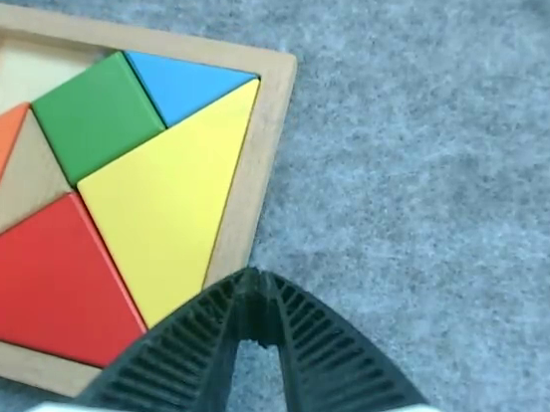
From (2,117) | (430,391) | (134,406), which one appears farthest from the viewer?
(2,117)

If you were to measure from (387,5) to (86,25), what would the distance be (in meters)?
0.105

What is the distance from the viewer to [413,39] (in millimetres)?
153

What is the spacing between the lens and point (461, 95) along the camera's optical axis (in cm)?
14.7

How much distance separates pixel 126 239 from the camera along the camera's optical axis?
0.457ft

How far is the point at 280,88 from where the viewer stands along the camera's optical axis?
0.482 feet

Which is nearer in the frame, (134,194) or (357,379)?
(357,379)

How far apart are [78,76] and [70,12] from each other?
34 millimetres

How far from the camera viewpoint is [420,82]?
0.491 ft

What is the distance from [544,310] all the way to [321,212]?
7.2cm

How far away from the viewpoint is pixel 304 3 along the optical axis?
6.30 inches

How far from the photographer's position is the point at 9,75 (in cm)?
16.0

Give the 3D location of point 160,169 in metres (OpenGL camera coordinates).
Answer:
(-0.036, 0.012, -0.143)

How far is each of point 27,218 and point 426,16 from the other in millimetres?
148

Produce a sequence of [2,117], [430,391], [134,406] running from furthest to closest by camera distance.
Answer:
[2,117], [430,391], [134,406]

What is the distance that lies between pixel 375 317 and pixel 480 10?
0.111m

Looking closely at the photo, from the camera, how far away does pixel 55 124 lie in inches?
5.87

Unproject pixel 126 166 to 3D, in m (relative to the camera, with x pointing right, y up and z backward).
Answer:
(-0.047, 0.012, -0.144)

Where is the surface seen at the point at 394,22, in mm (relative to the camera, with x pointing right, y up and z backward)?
(42, 64, -155)

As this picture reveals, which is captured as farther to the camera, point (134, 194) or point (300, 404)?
point (134, 194)

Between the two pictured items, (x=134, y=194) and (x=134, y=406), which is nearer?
(x=134, y=406)

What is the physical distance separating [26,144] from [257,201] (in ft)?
0.254

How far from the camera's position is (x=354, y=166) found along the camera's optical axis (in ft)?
0.477
